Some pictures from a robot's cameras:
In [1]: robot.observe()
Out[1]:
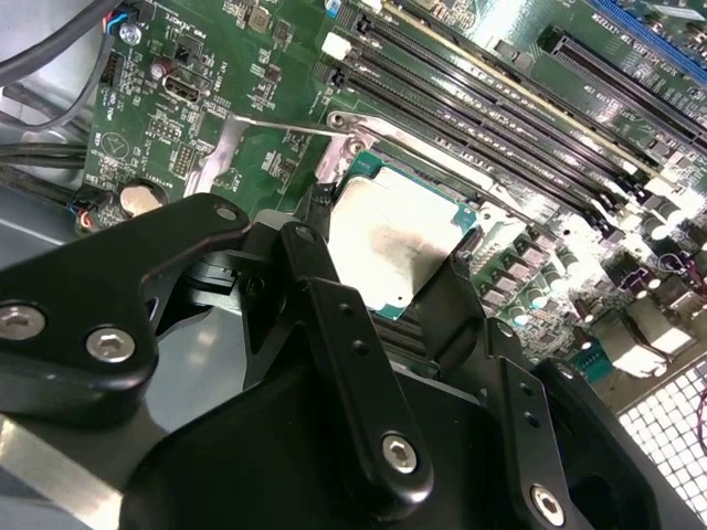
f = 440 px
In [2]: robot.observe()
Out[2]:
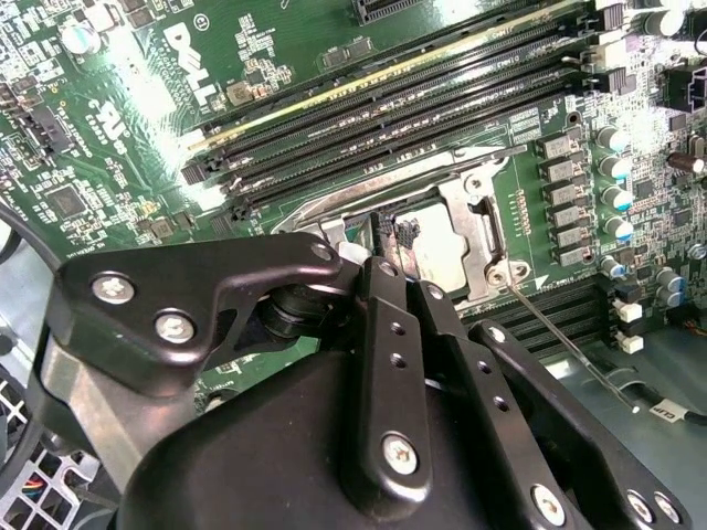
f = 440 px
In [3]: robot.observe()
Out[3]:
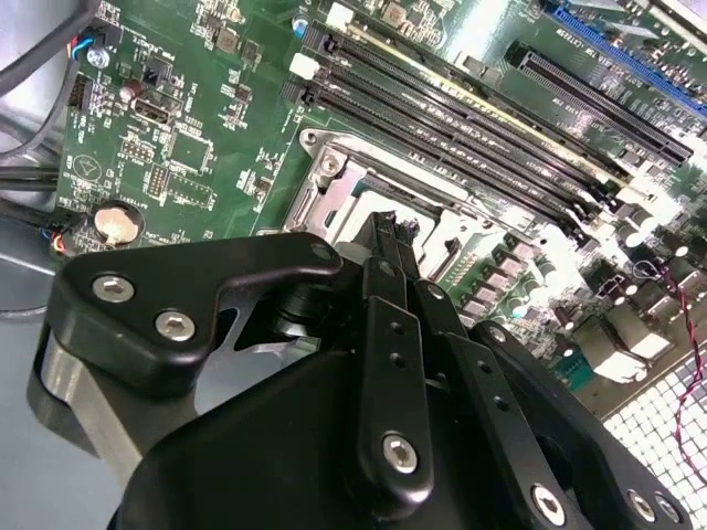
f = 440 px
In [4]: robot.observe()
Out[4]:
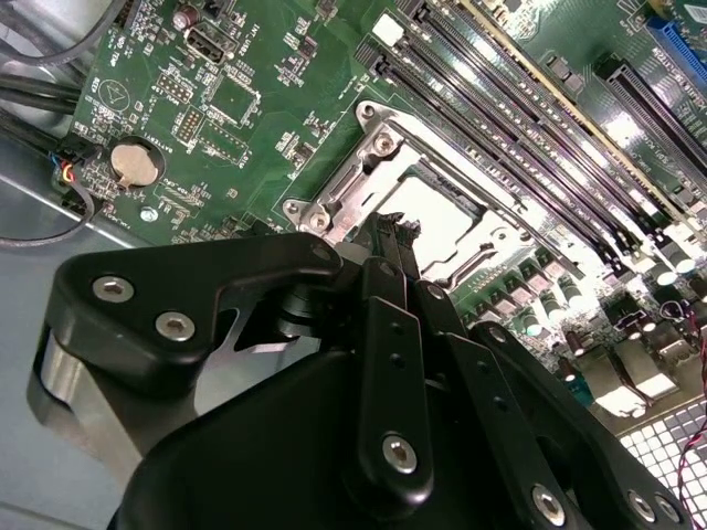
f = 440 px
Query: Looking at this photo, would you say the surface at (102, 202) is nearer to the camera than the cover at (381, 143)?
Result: no
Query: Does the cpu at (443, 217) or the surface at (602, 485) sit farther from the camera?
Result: The cpu at (443, 217) is further away.
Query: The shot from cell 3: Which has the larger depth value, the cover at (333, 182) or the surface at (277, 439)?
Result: I think the cover at (333, 182).
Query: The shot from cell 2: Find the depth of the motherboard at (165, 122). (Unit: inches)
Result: Around 6.4 inches.
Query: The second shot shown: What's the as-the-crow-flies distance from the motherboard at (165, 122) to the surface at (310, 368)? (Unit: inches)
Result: They're about 4.8 inches apart.
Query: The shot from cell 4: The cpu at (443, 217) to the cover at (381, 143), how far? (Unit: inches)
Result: Somewhere around 1.7 inches.
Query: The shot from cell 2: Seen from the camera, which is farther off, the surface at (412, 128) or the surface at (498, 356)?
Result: the surface at (412, 128)
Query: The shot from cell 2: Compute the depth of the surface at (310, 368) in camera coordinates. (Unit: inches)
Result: The depth is 3.4 inches.
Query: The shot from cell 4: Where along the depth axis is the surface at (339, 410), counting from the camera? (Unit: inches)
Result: The surface at (339, 410) sits about 3.0 inches away.
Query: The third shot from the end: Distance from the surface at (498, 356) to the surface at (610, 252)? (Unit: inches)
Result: It's about 4.9 inches.
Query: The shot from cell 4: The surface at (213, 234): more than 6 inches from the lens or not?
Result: yes
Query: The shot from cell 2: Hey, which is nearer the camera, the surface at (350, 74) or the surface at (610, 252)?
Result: The surface at (350, 74) is nearer the lens.
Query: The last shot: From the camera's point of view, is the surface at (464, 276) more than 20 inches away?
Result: no
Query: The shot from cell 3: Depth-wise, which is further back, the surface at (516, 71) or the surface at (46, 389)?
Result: The surface at (516, 71) lies farther out.
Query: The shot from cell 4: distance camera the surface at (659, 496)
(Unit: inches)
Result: Looks like 3.3 inches.
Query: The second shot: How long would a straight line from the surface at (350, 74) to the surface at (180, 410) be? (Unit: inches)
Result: approx 5.0 inches
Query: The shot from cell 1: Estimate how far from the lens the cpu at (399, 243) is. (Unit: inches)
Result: Maybe 6.0 inches.
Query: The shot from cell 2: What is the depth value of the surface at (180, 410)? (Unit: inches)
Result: Somewhere near 2.9 inches.
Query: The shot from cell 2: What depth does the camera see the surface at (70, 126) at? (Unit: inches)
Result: About 6.3 inches.
